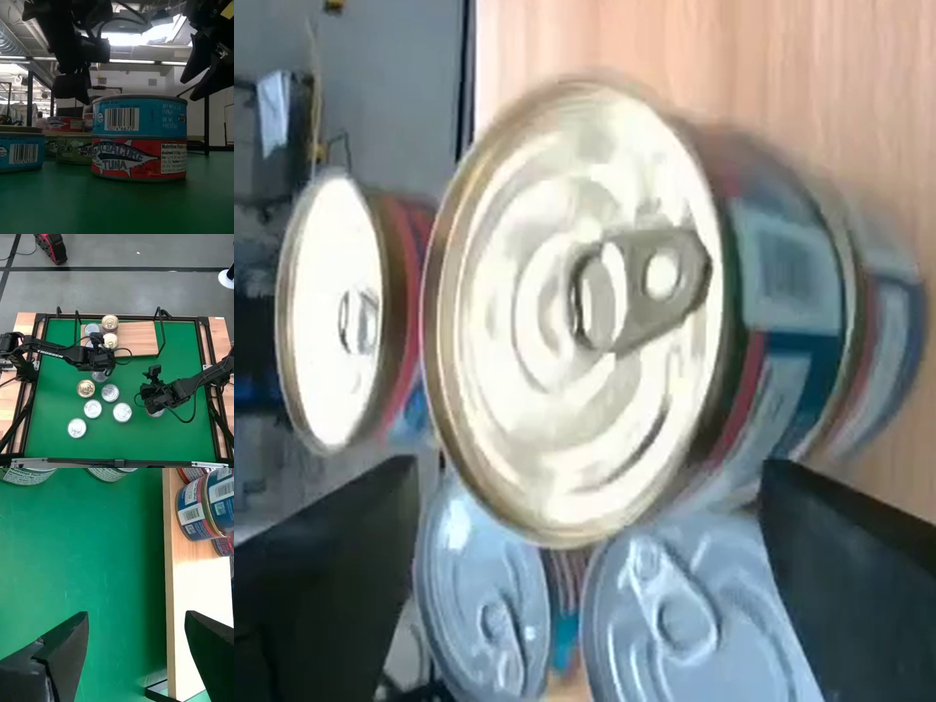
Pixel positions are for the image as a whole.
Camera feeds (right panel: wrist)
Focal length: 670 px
* **the gold tin at pixel [575, 308] approach depth from fingertips (millimeters):** 18
* **fingertip-to-gold tin at pixel [575, 308] lateral offset (millimeters):** 2 left
